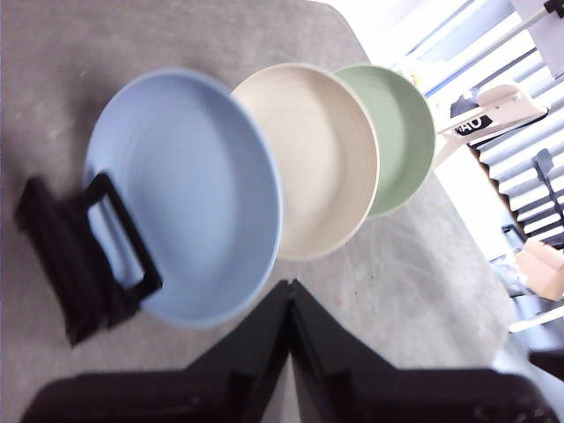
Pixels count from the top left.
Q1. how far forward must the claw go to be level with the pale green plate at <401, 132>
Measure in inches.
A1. Approx. 16.3 inches.

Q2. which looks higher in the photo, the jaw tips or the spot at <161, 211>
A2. The spot at <161, 211>.

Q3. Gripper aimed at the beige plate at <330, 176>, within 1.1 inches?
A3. No.

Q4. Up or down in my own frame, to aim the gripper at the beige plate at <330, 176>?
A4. Down.

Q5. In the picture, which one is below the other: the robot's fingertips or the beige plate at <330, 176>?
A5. The robot's fingertips.

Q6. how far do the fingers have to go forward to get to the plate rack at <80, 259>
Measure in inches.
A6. Approx. 7.7 inches.

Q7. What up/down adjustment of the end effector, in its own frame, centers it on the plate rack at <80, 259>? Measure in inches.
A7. Down by 3.3 inches.

